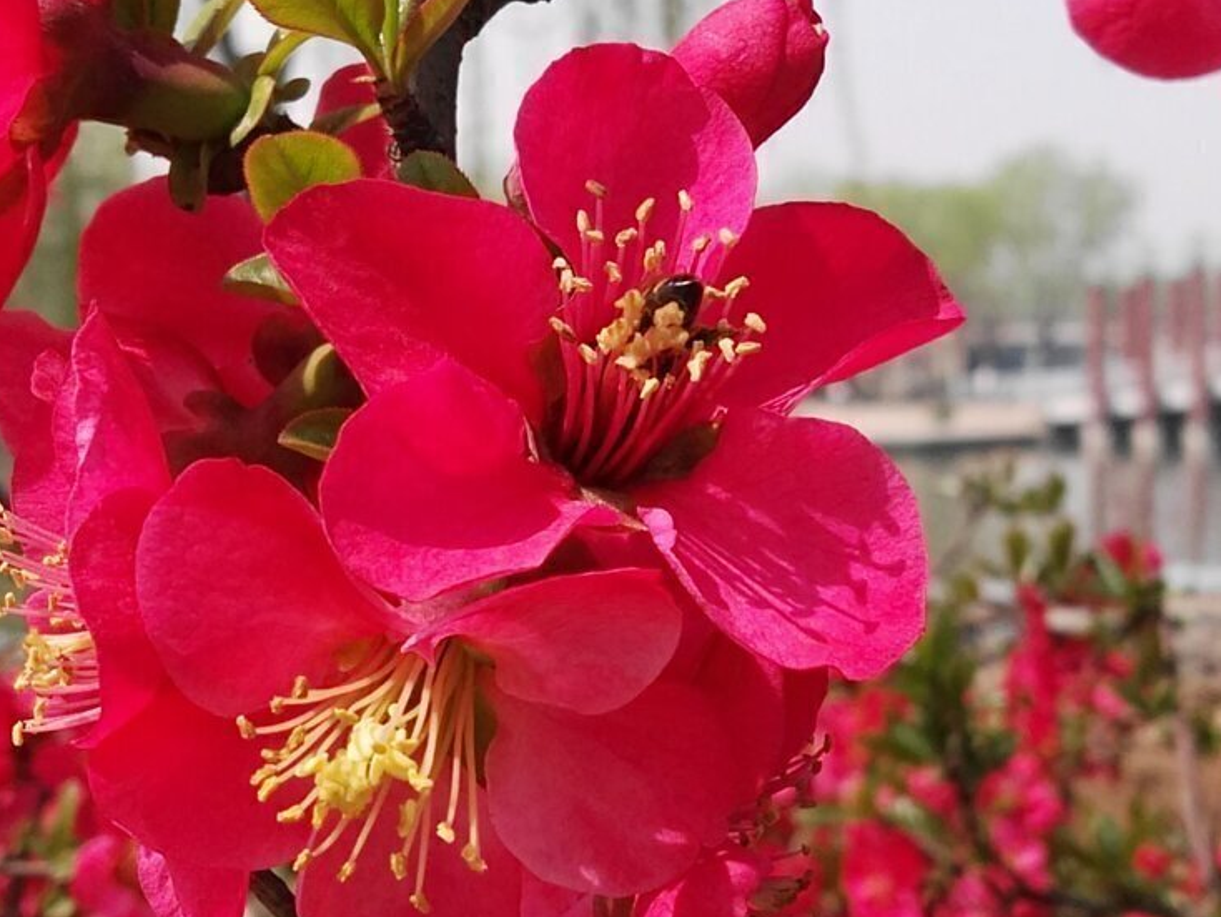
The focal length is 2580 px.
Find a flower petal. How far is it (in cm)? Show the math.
Position in the image: (421, 283)
Opposite edges: (271, 223), (546, 333)
Size in the image = sqrt((546 - 271)^2 + (333 - 223)^2) = 296 px
Physical size ≈ 1.6 cm
Distance from the camera = focal length * physical size / size in the image = 2580 * 1.6 / 296 = 13.9 cm
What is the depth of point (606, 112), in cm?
15.3
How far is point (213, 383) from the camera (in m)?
0.153
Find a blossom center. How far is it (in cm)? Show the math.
Position in the image: (641, 348)
Opposite edges: (616, 483), (681, 195)
Size in the image = sqrt((681 - 616)^2 + (483 - 195)^2) = 295 px
Physical size ≈ 1.7 cm
Distance from the camera = focal length * physical size / size in the image = 2580 * 1.7 / 295 = 14.9 cm
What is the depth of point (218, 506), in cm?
13.8
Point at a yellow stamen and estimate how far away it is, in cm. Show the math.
Position in the image: (381, 758)
Opposite edges: (278, 819), (478, 694)
Size in the image = sqrt((478 - 278)^2 + (819 - 694)^2) = 236 px
Physical size ≈ 1.3 cm
Distance from the camera = focal length * physical size / size in the image = 2580 * 1.3 / 236 = 14.2 cm
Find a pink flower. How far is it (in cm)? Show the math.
Position in the image: (627, 366)
Opposite edges: (291, 208), (920, 530)
Size in the image = sqrt((920 - 291)^2 + (530 - 208)^2) = 707 px
Physical size ≈ 4.0 cm
Distance from the camera = focal length * physical size / size in the image = 2580 * 4.0 / 707 = 14.6 cm
